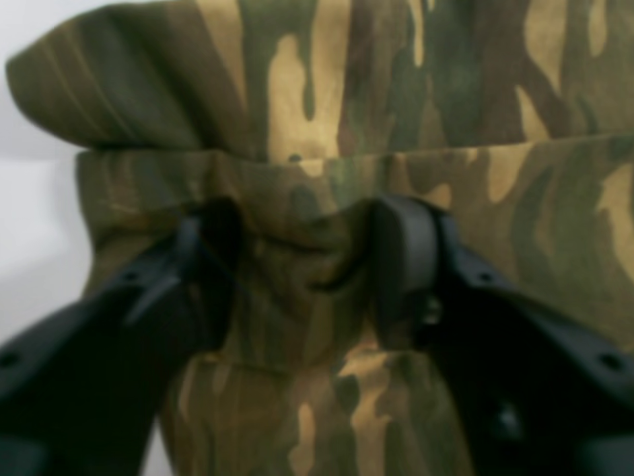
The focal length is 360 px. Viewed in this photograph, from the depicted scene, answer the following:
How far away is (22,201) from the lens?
0.115m

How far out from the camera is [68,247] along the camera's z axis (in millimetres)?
118

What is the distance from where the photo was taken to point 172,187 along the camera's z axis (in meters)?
0.100

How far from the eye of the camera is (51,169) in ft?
0.376

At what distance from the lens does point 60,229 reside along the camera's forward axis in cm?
11.7

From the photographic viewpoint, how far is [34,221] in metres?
0.117

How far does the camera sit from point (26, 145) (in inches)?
4.45
